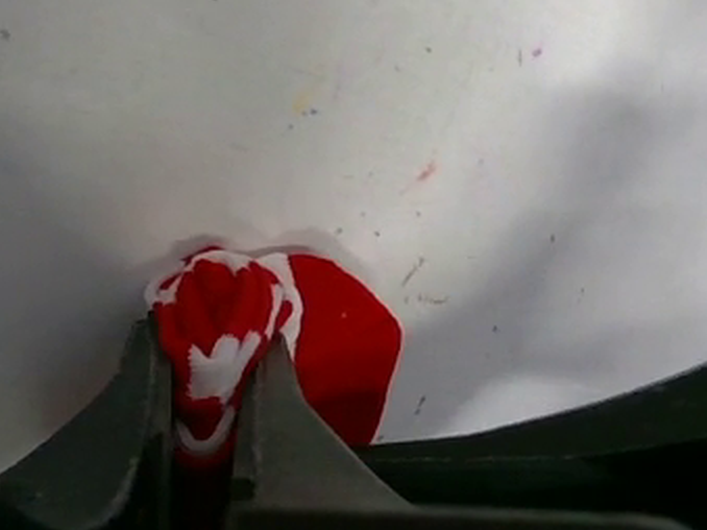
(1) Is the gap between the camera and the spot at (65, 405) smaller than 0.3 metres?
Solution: Yes
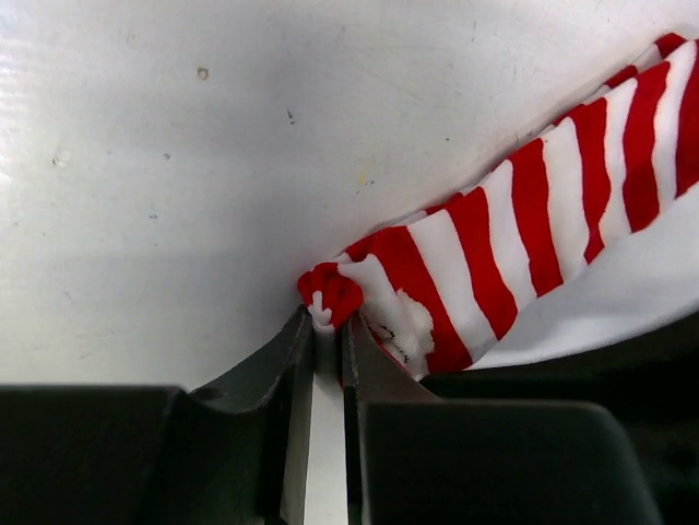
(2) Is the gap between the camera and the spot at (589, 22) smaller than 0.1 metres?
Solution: No
